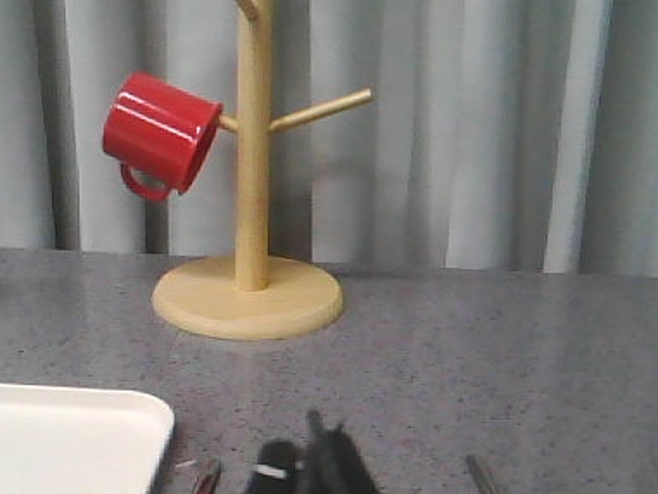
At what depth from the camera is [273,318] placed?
0.606 m

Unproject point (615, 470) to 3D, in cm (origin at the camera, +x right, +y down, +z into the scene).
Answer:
(15.4, 12.1, 46.5)

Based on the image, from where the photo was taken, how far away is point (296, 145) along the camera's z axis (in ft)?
2.428

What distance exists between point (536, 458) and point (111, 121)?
14.05 inches

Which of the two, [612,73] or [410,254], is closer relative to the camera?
[612,73]

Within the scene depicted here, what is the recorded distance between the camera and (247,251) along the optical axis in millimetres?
647

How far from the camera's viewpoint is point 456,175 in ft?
2.389

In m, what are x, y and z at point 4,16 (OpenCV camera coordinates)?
(-0.266, -0.189, 0.696)

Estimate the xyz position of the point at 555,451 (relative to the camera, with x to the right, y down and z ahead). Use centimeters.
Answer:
(12.6, 11.4, 47.9)

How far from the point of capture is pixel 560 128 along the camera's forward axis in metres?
0.723

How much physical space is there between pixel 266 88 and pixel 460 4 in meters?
0.185

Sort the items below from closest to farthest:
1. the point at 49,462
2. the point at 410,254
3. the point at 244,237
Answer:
the point at 49,462
the point at 244,237
the point at 410,254

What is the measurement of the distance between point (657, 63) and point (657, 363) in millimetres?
262

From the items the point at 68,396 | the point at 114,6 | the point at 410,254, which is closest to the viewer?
the point at 68,396

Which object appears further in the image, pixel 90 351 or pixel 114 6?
pixel 114 6

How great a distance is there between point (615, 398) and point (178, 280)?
0.328m

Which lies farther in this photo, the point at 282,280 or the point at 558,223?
the point at 558,223

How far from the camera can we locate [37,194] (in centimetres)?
75.1

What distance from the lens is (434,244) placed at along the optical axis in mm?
757

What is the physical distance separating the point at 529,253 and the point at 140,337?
360 mm

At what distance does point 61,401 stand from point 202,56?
1.112ft

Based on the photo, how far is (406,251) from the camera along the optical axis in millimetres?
763

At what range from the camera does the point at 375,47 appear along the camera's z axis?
70.5cm
